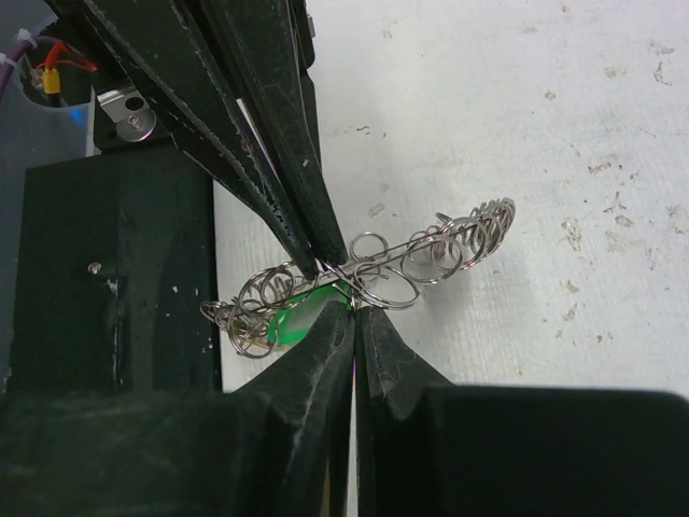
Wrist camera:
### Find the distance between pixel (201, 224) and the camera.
31.6 centimetres.

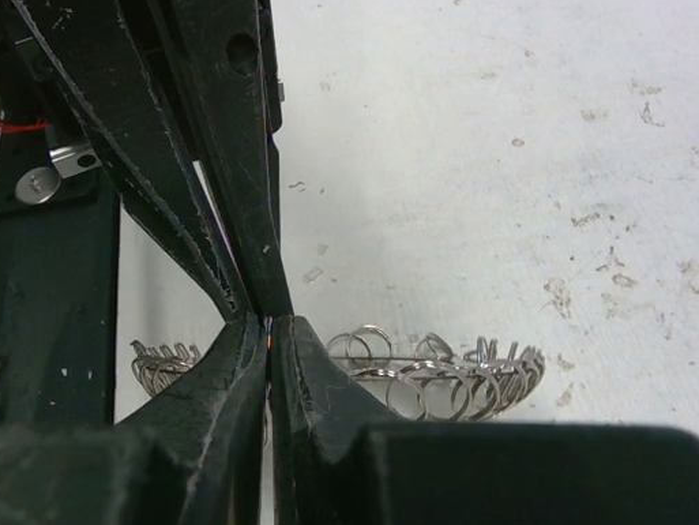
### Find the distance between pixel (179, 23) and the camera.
12.7 centimetres.

